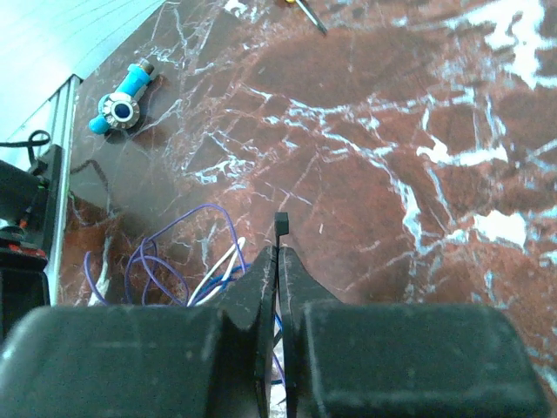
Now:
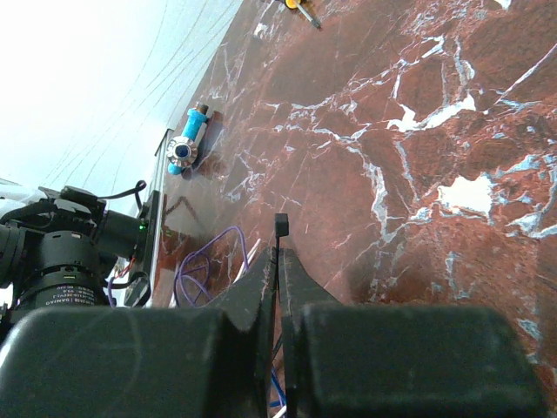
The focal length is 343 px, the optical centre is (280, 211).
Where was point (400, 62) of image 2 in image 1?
[428, 98]
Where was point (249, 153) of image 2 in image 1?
[227, 136]
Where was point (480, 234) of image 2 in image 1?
[516, 260]
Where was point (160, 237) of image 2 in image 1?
[69, 203]
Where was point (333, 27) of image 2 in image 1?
[344, 39]
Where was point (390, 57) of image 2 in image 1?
[416, 90]
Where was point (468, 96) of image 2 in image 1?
[500, 146]
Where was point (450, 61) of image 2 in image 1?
[481, 113]
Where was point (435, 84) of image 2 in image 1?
[467, 128]
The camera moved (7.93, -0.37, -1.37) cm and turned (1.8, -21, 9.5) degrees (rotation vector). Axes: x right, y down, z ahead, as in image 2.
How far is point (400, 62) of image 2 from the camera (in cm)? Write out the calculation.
In image 1: (428, 98)
Lens distortion: small
With the camera's turn undone = (428, 98) rotated by (-1.8, 21, -9.5) degrees = (582, 41)
Shift in x = 582 - 400 = 182 px
Pixels from centre = 582 - 280 = 302 px
Depth = (focal length × move right - pixels from centre × move ahead) / shift = (343 × 7.93 - 302 × (-1.37)) / 182 = (2719.99 - (-413.74)) / 182 = 3133.73 / 182 = 17.2 cm
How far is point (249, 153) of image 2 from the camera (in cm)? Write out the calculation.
In image 1: (227, 136)
Lens distortion: small
With the camera's turn undone = (227, 136) rotated by (-1.8, 21, -9.5) degrees = (343, 146)
Shift in x = 343 - 249 = 94 px
Pixels from centre = 343 - 280 = 63 px
Depth = (focal length × move right - pixels from centre × move ahead) / shift = (343 × 7.93 - 63 × (-1.37)) / 94 = (2719.99 - (-86.31)) / 94 = 2806.3 / 94 = 29.9 cm
